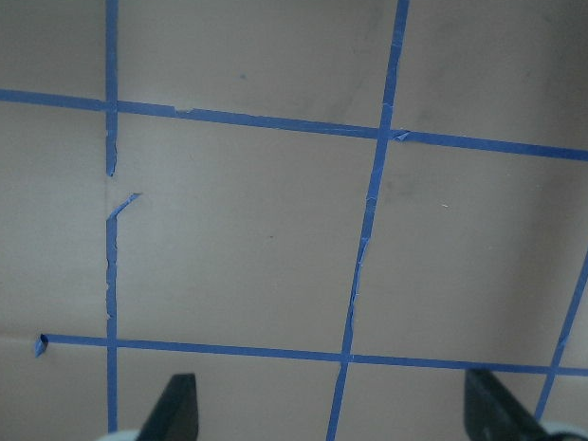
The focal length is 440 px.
What is the range offset of the spot at pixel 325,395 behind the spot at pixel 317,129? A rough figure will do. Write numbers in words.
nine centimetres

Has the spot at pixel 31,72 got more than 60 centimetres of space between it and the camera? (Y/N)
N

the depth at the spot at pixel 394,247? A rough figure will do. Write numbers in words.
forty-four centimetres

